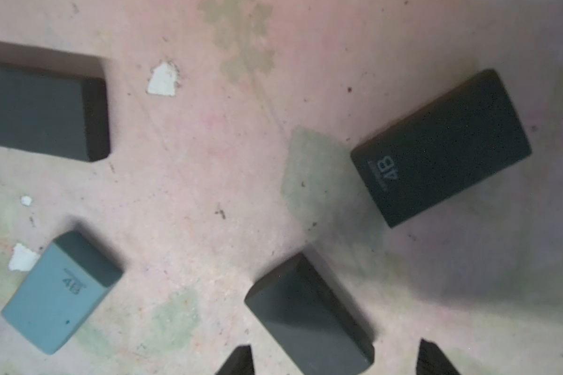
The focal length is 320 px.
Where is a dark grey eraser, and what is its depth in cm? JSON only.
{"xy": [309, 329], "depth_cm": 10.9}
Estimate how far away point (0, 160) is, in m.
0.12
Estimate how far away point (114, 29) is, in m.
0.10
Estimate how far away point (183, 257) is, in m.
0.12
